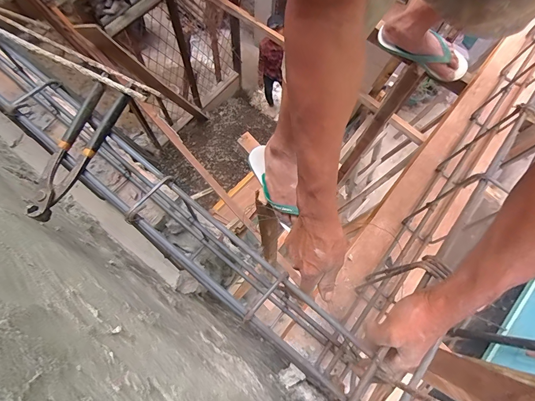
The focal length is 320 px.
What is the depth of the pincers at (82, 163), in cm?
40.8
